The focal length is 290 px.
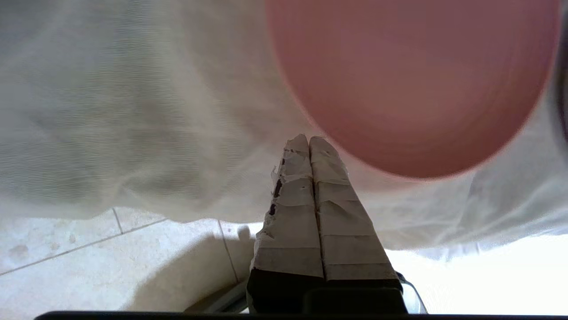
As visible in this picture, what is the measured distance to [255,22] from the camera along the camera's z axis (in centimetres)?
15.2

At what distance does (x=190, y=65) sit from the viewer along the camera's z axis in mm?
146

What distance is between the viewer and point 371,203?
19.8 cm

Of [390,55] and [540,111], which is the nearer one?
[390,55]

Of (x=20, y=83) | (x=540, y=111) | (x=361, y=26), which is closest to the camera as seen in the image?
(x=20, y=83)

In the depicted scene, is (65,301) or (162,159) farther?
(65,301)

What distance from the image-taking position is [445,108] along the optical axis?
0.650 feet

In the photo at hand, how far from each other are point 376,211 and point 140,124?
16.2 centimetres

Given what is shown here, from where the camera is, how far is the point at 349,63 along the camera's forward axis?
0.575 ft

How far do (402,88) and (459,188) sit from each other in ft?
0.31

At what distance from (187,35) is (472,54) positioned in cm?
18.7

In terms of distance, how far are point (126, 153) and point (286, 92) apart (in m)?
0.09

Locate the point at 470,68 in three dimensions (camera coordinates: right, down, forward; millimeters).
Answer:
(128, -66, 199)

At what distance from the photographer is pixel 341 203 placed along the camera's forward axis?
0.296ft

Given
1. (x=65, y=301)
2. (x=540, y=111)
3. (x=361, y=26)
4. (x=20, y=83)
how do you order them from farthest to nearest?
(x=65, y=301), (x=540, y=111), (x=361, y=26), (x=20, y=83)

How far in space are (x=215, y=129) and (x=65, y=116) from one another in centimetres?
6.9

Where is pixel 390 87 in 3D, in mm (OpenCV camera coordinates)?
(68, -49, 186)

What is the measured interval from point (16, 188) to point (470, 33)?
11.00 inches

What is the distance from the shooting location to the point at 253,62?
15.4 centimetres

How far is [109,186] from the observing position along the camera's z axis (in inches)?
5.92

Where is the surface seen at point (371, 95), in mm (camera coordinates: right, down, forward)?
(54, -43, 182)

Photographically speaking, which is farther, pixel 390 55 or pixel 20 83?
pixel 390 55

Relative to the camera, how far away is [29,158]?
0.13 metres
